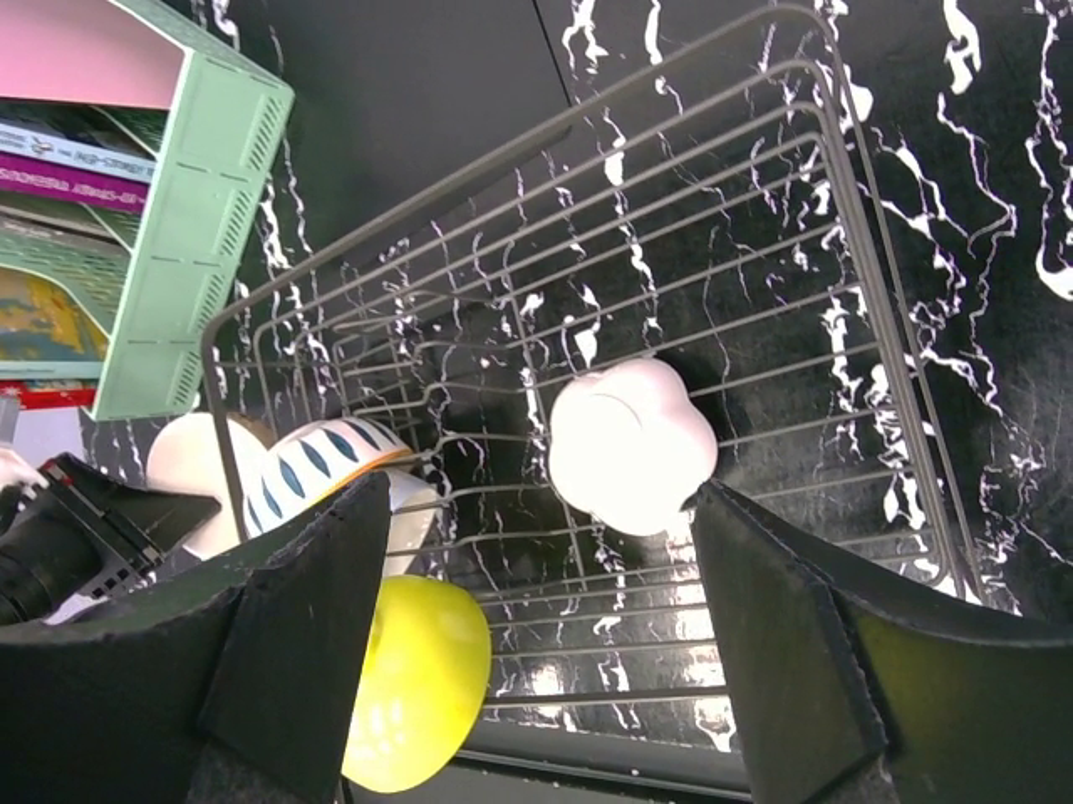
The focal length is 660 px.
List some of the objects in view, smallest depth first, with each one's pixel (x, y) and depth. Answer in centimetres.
1. yellow bowl: [426, 670], 31.6 cm
2. metal wire dish rack: [713, 213], 36.4 cm
3. purple book: [89, 196], 49.3 cm
4. light green plastic basket: [215, 149], 51.0 cm

